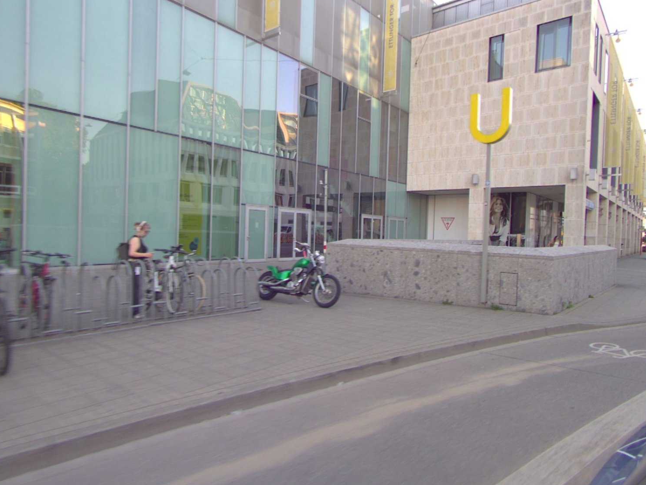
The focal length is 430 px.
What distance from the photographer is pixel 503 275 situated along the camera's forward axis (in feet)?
29.6

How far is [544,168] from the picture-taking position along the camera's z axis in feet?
80.2

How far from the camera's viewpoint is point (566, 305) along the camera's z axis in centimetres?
907

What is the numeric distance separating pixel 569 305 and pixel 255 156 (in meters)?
12.8

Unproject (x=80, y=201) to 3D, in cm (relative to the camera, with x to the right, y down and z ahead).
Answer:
(-735, -120, 1247)

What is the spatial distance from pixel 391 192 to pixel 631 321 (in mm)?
19370

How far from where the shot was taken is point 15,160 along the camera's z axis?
11289mm

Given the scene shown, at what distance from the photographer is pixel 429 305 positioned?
9.06m

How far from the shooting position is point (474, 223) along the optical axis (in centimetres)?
2668

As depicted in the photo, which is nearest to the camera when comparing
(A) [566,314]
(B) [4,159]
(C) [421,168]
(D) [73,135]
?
(A) [566,314]

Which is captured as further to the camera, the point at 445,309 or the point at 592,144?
the point at 592,144

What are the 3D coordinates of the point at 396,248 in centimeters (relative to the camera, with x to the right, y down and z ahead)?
(171, 12, 1044)

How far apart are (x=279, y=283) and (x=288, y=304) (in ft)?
2.94

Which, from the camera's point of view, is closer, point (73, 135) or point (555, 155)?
point (73, 135)

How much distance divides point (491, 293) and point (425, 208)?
23.1 meters

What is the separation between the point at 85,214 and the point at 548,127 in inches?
908

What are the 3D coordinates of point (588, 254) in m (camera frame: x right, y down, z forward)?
(6.39, 0.28, 11.15)

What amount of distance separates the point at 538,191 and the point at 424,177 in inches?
287

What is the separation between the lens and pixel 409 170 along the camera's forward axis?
29106 mm

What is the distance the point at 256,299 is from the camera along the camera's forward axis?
956cm

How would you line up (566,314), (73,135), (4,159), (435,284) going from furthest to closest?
(73,135), (4,159), (435,284), (566,314)

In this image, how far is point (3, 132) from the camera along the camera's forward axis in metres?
11.3

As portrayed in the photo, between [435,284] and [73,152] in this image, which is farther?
[73,152]
